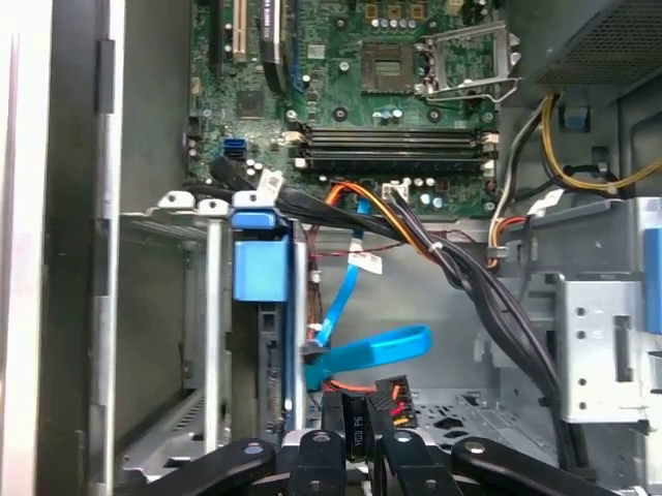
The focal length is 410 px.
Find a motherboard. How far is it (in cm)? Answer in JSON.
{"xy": [323, 92], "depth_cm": 32.6}
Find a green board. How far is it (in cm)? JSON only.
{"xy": [334, 36], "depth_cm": 32.8}
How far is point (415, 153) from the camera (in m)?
0.315
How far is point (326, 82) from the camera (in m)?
0.327
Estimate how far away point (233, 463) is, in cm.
9.8
